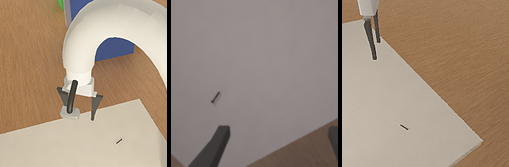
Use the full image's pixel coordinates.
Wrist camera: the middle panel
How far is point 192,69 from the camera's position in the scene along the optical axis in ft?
1.025

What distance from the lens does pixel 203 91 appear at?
32.7cm

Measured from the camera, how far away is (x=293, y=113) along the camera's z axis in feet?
1.058

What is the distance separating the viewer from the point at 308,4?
24.7 centimetres

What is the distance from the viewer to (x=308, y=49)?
0.273 metres

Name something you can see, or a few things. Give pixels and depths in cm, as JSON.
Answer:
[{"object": "bolt", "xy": [215, 97], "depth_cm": 32.4}]
